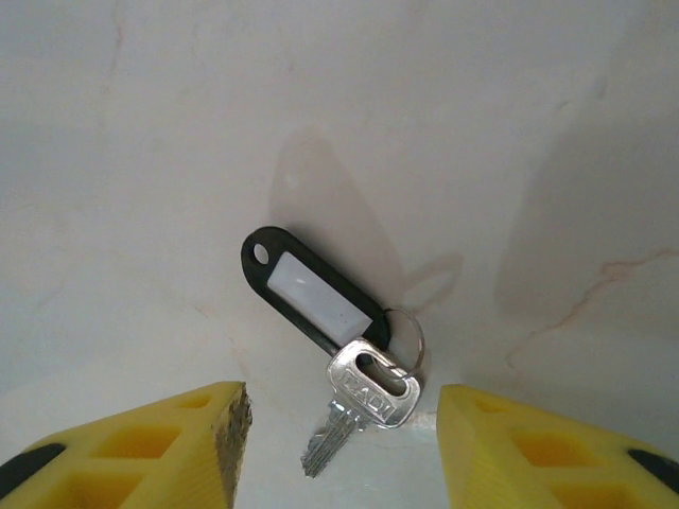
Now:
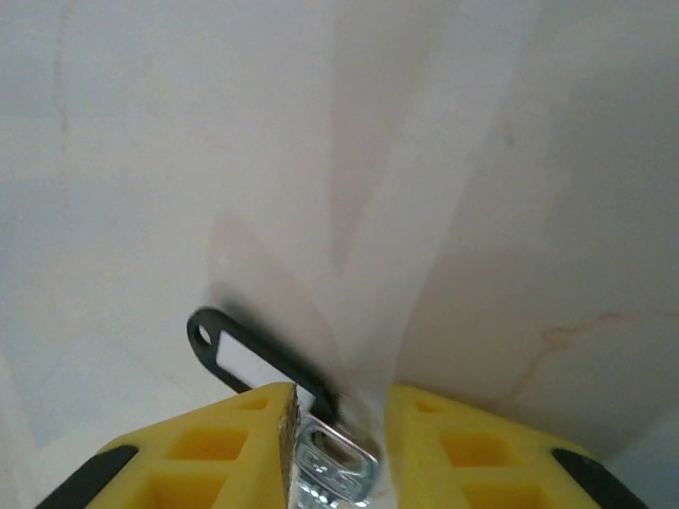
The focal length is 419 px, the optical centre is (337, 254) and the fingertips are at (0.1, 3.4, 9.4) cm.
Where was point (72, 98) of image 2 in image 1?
[136, 13]
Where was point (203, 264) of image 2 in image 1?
[267, 186]
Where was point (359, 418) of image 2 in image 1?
[411, 351]
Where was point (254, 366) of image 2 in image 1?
[311, 287]
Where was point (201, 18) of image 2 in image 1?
out of view
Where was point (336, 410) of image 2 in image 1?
[389, 340]
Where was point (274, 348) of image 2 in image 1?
[337, 271]
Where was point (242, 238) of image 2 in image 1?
[317, 161]
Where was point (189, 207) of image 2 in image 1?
[258, 130]
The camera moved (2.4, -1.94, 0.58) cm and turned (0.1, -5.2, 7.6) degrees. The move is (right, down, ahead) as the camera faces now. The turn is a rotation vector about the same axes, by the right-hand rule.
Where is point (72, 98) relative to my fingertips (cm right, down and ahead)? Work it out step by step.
Match in image 1: (136, 13)
Lens distortion: small
With the camera's turn undone = (136, 13) rotated by (-0.1, 5.2, -7.6) degrees = (153, 49)
Shift in x = 153 - 72 = 81 px
Pixels from centre = 153 - 337 = -184 px
Depth = (focal length × move right - pixels from centre × move ahead) / shift = (419 × 2.4 - (-184) × 0.58) / 81 = (1005.6 - (-106.72)) / 81 = 1112.32 / 81 = 13.7 cm
Right of the camera ≈ -8.8 cm
Down from the camera ≈ -5.2 cm
From the fingertips = (right, down, depth) - fingertips = (-8.8, -5.2, 13.7) - (0.1, 3.4, 9.4) = (-8.9, -8.6, 4.3) cm
Is that point where the fingertips would close? no
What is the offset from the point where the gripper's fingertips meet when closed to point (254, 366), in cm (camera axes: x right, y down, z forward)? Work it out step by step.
Match in image 1: (311, 287)
Lens distortion: small
With the camera's turn undone = (311, 287) rotated by (-0.1, 5.2, -7.6) degrees = (354, 288)
Shift in x = 354 - 254 = 100 px
Pixels from centre = 354 - 337 = 17 px
Depth = (focal length × move right - pixels from centre × move ahead) / shift = (419 × 2.4 - 17 × 0.58) / 100 = (1005.6 - 9.86) / 100 = 995.74 / 100 = 10.0 cm
Right of the camera = (x - centre x) × depth / focal length = (254 - 337) × 10.0 / 419 = -2.0 cm
Down from the camera = (y - centre y) × depth / focal length = (366 - 254) × 10.0 / 419 = 2.7 cm
From the fingertips = (right, down, depth) - fingertips = (-2.0, 2.7, 10.0) - (0.1, 3.4, 9.4) = (-2.1, -0.7, 0.6) cm
Is that point where the fingertips would close? maybe
